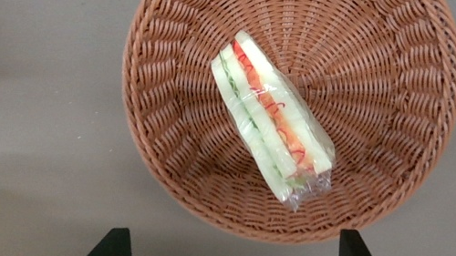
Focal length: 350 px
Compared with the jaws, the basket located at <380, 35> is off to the right.
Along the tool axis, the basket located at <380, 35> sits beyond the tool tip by 18.2 centimetres.
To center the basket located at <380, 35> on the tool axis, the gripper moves 12.1 centimetres right and 10.4 centimetres up.
